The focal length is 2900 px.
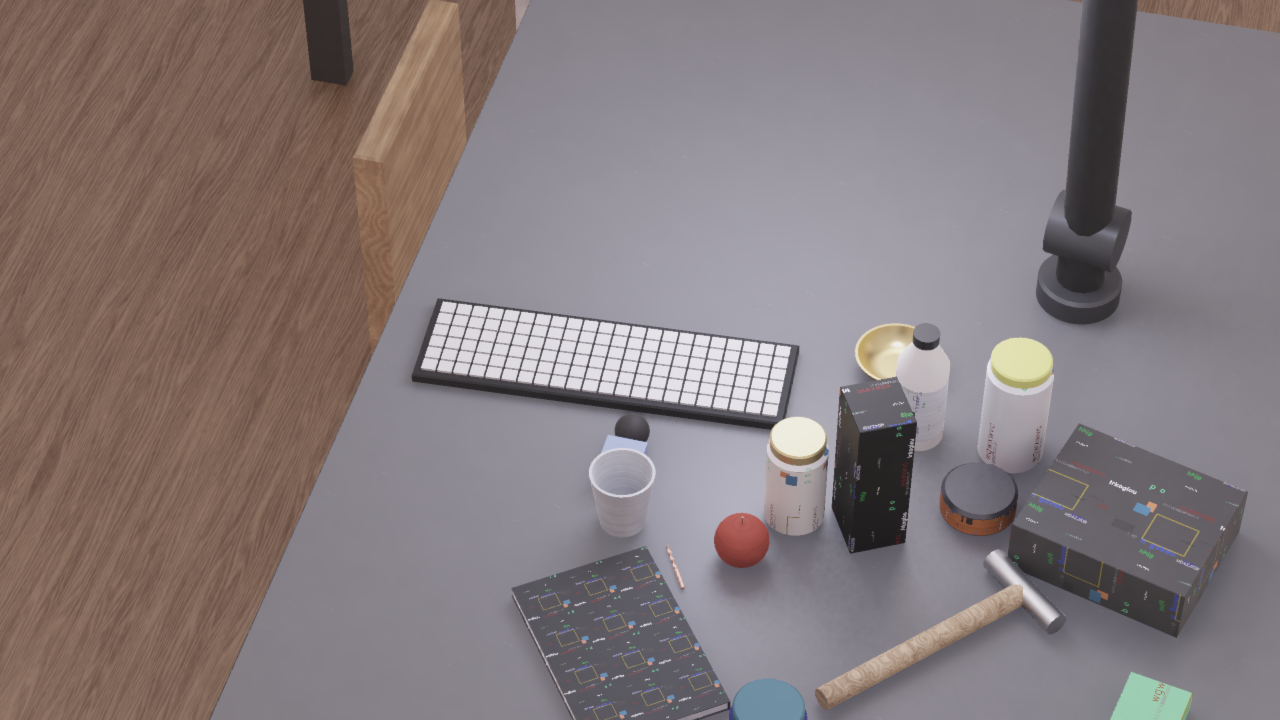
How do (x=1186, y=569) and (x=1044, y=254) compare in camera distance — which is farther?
(x=1044, y=254)

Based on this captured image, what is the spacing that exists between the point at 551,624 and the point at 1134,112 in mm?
1115

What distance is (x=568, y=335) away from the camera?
3.384 metres

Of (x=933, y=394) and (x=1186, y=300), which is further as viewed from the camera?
(x=1186, y=300)

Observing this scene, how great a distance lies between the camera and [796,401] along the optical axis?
333.3cm

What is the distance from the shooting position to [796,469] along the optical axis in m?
3.108

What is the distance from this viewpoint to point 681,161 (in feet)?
11.884

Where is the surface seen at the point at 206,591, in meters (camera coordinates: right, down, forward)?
(-0.623, 0.333, 4.162)

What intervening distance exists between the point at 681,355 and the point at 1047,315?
1.451ft

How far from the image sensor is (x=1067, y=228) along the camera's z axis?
3345 millimetres

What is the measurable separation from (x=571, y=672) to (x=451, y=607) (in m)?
0.165

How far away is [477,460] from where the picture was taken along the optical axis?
3269 millimetres

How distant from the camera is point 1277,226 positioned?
353.8cm

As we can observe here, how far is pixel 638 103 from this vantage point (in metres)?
3.700

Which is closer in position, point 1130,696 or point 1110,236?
point 1130,696

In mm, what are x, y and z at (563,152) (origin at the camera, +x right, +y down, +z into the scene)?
(-96, -260, 3634)

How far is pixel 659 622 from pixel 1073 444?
1.656ft
